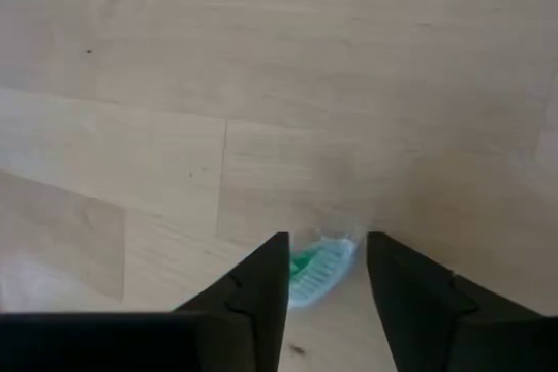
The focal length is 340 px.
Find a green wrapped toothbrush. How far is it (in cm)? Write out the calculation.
Pixel: (318, 267)
Opposite edges: (323, 236), (323, 295)
Size in pixels = 295 - 236 = 59 px
Actual size ~ 1.9 cm
Depth = focal length * actual size / size in pixels = 340 * 1.9 / 59 = 10.9 cm
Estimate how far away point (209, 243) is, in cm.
12.6
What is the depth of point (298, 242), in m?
0.11
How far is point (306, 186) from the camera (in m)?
0.11
